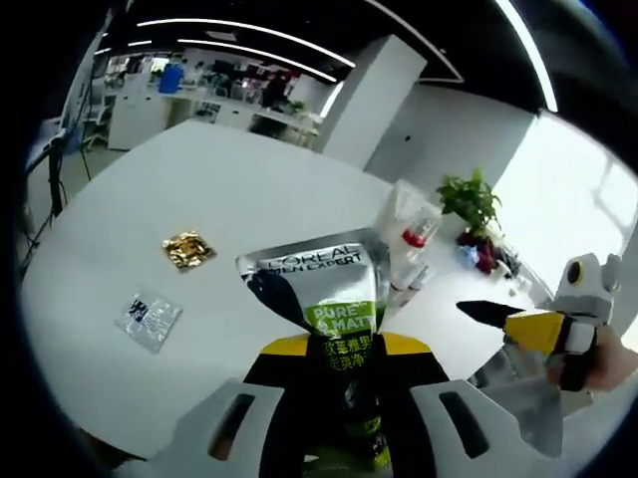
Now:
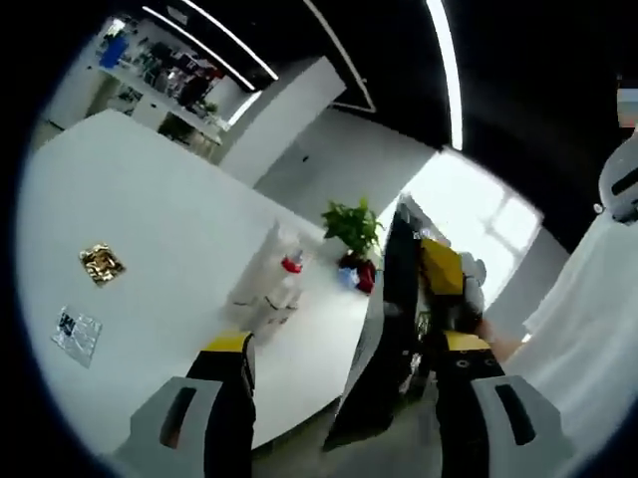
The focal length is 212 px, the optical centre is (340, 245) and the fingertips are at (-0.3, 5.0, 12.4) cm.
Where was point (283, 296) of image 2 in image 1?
[405, 274]
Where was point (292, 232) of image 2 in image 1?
[412, 203]
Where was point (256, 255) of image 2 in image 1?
[370, 230]
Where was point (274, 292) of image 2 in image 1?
[395, 270]
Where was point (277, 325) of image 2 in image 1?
[397, 308]
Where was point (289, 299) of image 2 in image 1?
[412, 278]
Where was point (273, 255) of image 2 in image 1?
[391, 228]
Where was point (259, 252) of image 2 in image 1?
[373, 227]
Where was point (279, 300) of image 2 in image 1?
[400, 279]
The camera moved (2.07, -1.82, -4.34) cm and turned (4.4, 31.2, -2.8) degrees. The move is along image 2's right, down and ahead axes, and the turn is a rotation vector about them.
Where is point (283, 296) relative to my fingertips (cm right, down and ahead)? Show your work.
Same point in image 1: (405, 274)
Lens distortion: small
Without the rotation = (405, 274) rotated by (-4.4, -31.2, 2.8) degrees = (285, 291)
Shift in y = 291 − 296 = -5 px, too small to triangulate
Depth ≈ 28.4 cm
Right of the camera ≈ -8.0 cm
Down from the camera ≈ 7.1 cm
From the fingertips = (right, down, depth) − fingertips = (-8.0, 7.1, 28.4) − (-0.3, 5.0, 12.4) = (-7.7, 2.1, 16.0) cm
If I closed now, would that point be between the fingertips? no
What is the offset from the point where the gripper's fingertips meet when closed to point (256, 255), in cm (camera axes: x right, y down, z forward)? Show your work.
Same point in image 1: (370, 230)
Lens distortion: too large to triangulate
Depth ≈ 28.1 cm
Right of the camera ≈ -11.8 cm
Down from the camera ≈ 1.4 cm
From the fingertips = (right, down, depth) − fingertips = (-11.8, 1.4, 28.1) − (-0.3, 5.0, 12.4) = (-11.5, -3.6, 15.7) cm
If I closed now, would that point be between the fingertips? no
